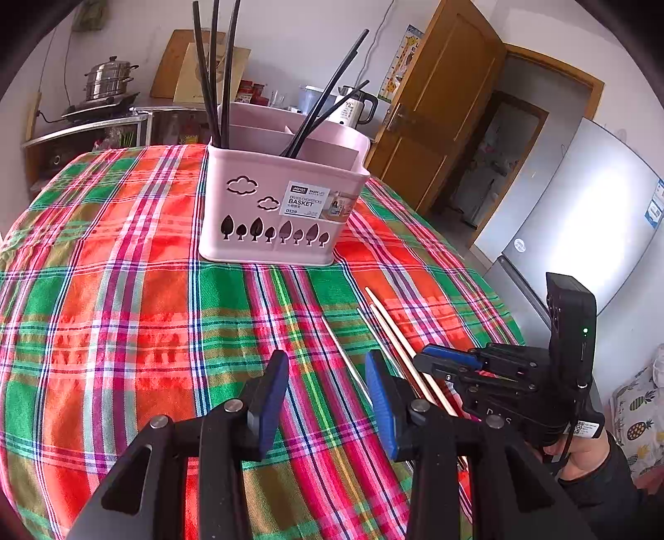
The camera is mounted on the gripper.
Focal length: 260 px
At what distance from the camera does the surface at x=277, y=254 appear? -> 0.256 m
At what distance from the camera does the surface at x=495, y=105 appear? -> 2.039 m
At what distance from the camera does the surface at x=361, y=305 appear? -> 0.255 m
